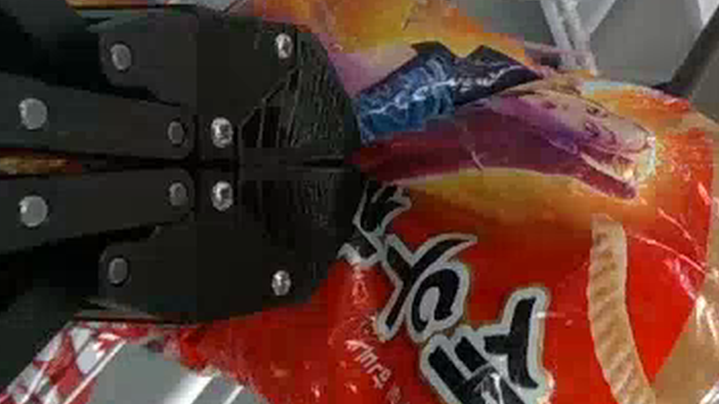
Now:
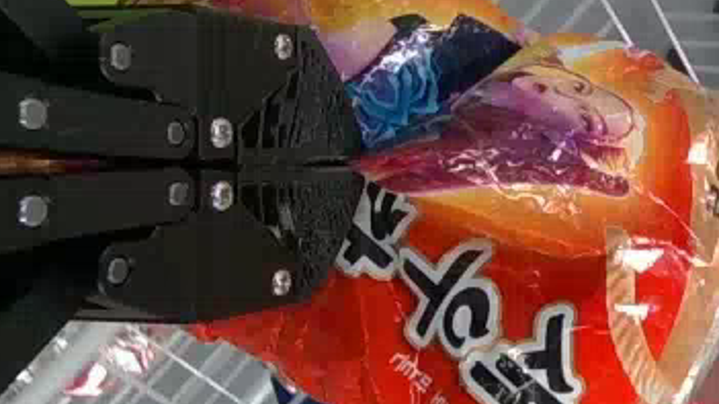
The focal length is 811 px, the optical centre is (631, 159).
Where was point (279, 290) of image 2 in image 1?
on the gripper
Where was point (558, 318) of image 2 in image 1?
moved
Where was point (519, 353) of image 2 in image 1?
moved
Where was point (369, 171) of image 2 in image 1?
moved
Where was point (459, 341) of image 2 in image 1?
moved
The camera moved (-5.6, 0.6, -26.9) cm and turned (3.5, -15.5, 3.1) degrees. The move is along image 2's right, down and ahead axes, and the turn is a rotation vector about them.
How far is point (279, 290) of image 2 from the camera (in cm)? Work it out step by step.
Match in image 1: it moves with the camera, so can't triangulate
Depth ≈ 15.1 cm
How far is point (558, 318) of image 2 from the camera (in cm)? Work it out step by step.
Match in image 1: it moved, so can't triangulate
Depth ≈ 18.3 cm
